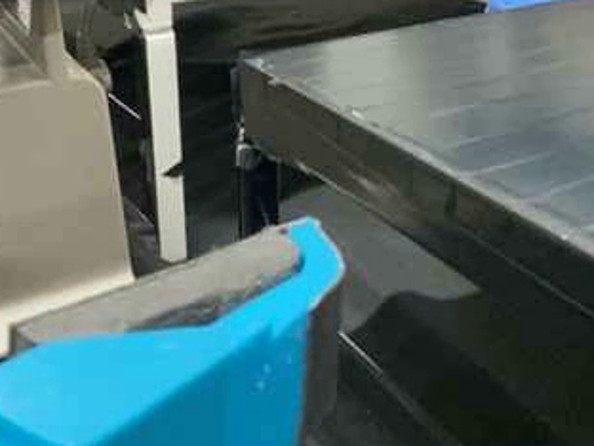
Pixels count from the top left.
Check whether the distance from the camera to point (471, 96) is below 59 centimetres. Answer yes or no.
yes

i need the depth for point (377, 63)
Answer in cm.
27.3 centimetres

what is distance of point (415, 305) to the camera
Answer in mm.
393 millimetres

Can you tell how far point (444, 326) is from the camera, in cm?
37.7 centimetres

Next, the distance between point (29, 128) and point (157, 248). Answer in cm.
11.8 centimetres

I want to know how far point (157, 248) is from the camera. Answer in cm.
45.5 centimetres

